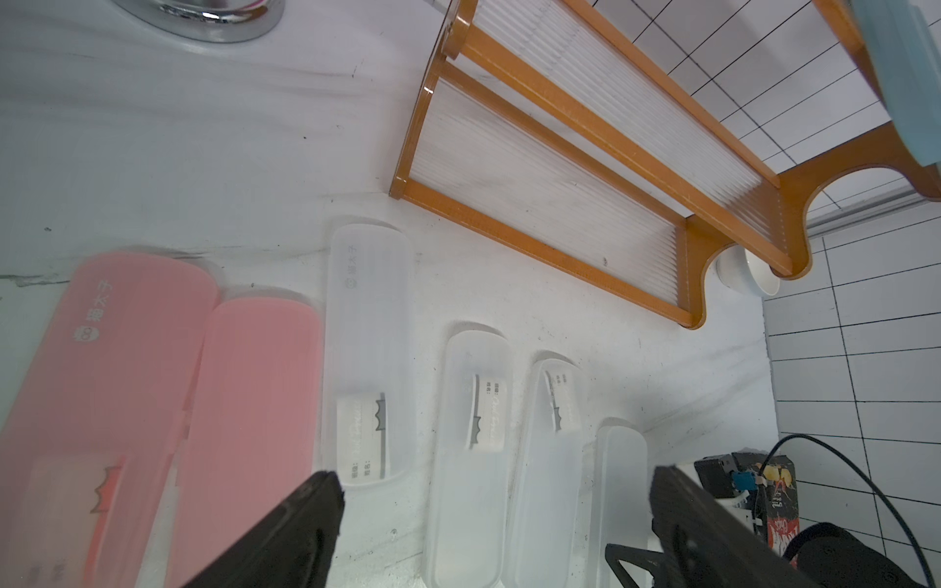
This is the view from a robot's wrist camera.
1. Which of the image's two halves, left or right, should you print if you want the pink pencil case near (246, 458) in the print?
left
2. Is the claim 'the pink pencil case near (246, 458) is not on the left side of the photo' correct?
no
